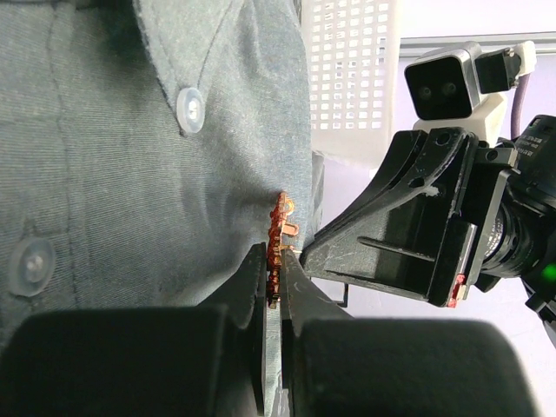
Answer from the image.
Q1. Report the depth value at the spot at pixel 124,97. Measure in centimeters. Leave out the unit.
A1. 9.2

Q2. Any idea how far the spot at pixel 39,153 is from the spot at pixel 211,66 (centimeters)? Leave out the unit.
A2. 5.7

Q3. Work out how far the spot at pixel 211,66 is from the camera's viewpoint. Measure in centimeters. Leave out the unit.
A3. 10.6

Q4. Looking at this photo, is the spot at pixel 196,106 farther from the camera than the spot at pixel 491,201?
A4. No

Q5. Of the two, the spot at pixel 39,153 and the spot at pixel 349,219, which is closest to the camera?
A5. spot at pixel 39,153

Q6. Range to the spot at pixel 94,116 (centimeters)? Leave out the unit.
A6. 8.3

